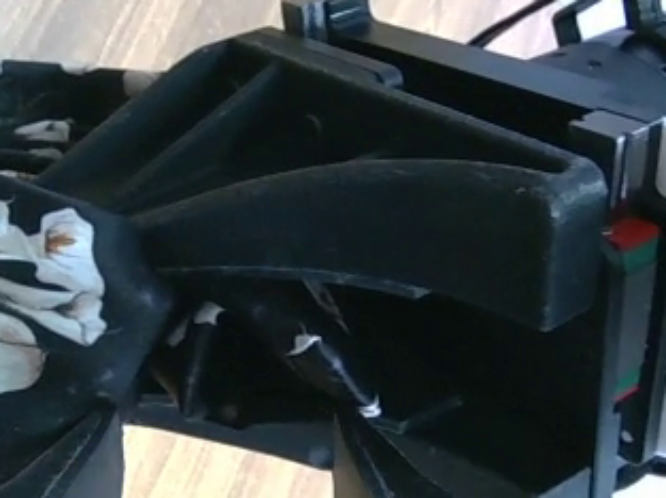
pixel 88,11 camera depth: 0.289 meters
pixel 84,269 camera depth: 0.127 meters
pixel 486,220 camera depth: 0.114 meters
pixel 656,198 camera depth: 0.124 meters
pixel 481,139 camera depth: 0.127 meters
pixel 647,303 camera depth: 0.125 meters
